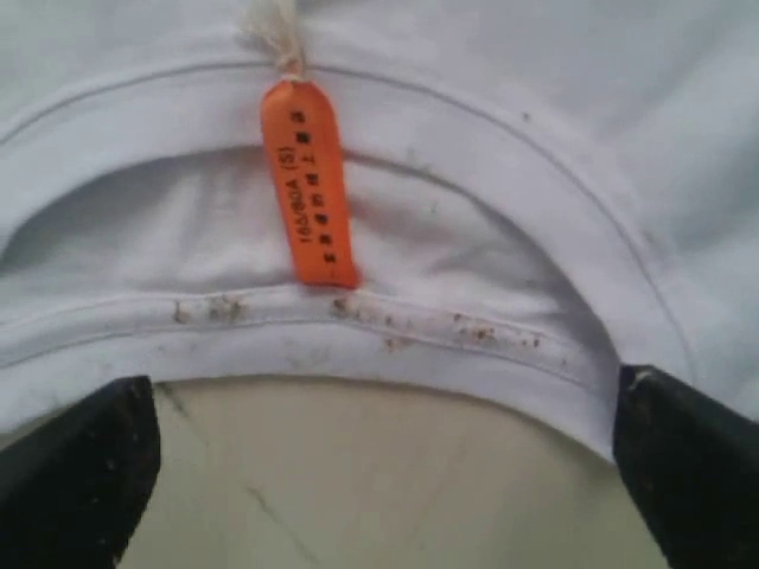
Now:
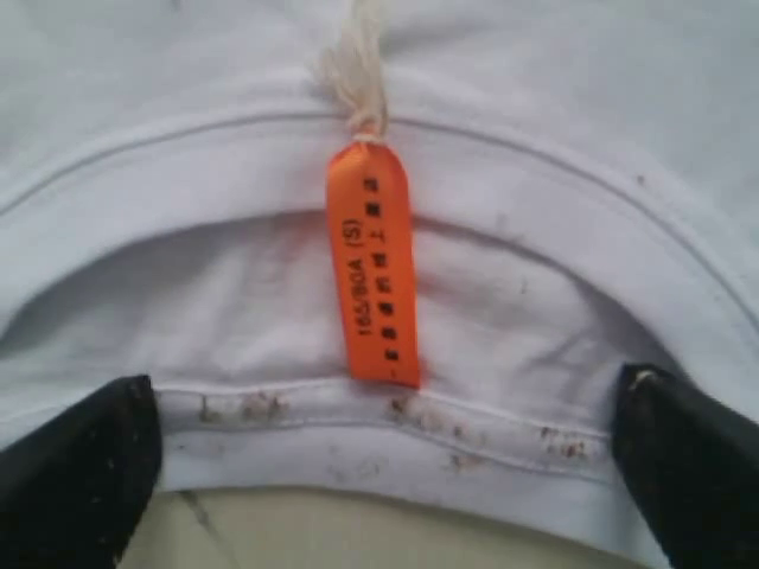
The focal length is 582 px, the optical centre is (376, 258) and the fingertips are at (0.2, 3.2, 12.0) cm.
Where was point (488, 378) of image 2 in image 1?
[410, 278]
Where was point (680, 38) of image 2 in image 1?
out of view
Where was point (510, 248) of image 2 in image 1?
[422, 176]
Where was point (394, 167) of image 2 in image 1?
[318, 102]
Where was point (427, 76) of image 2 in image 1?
[343, 29]
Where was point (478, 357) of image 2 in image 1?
[401, 262]
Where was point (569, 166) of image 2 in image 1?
[465, 105]
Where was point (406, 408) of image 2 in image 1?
[346, 305]
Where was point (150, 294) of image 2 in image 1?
[123, 219]
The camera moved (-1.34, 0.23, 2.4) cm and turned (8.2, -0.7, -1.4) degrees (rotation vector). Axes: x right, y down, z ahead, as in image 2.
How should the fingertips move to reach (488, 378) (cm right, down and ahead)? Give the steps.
Match in image 1: (410, 278)
Lens distortion: small
With the camera's turn undone = (410, 278) rotated by (-8.2, 0.7, 1.4) degrees = (416, 363)
Disparity in x = 416 - 488 = -72 px
Pixels from centre = 416 - 376 = 40 px
Depth = (focal length * move right - pixels from centre * move ahead) / disparity = (582 * (-1.34) - 40 * 2.4) / (-72) = (-779.88 - 96) / (-72) = -875.88 / (-72) = 12.2 cm
Right of the camera = (x - centre x) * depth / focal length = (488 - 376) * 12.2 / 582 = 2.3 cm
Down from the camera = (y - centre y) * depth / focal length = (378 - 258) * 12.2 / 582 = 2.5 cm
Offset = (right, down, depth) - fingertips = (2.3, 2.5, 12.2) - (0.2, 3.2, 12.0) = (2.1, -0.7, 0.2) cm
If I closed now, would that point be between the fingertips? maybe
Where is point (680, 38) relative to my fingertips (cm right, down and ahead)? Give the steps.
Match in image 1: out of view, so can't triangulate
Depth ≈ 10.6 cm
Right of the camera ≈ 5.4 cm
Down from the camera ≈ -3.9 cm
Offset = (right, down, depth) - fingertips = (5.4, -3.9, 10.6) - (0.2, 3.2, 12.0) = (5.2, -7.1, -1.4) cm
If I closed now, would that point be between the fingertips? no
